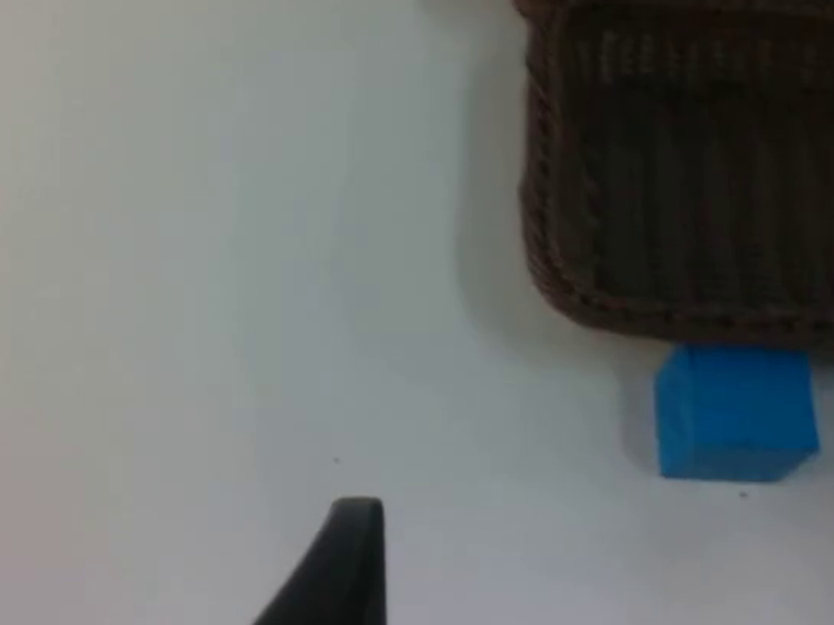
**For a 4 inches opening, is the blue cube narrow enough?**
yep

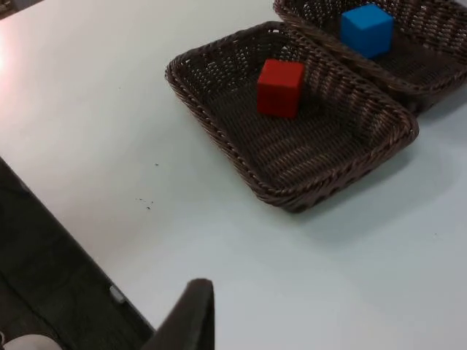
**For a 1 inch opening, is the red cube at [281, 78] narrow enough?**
nope

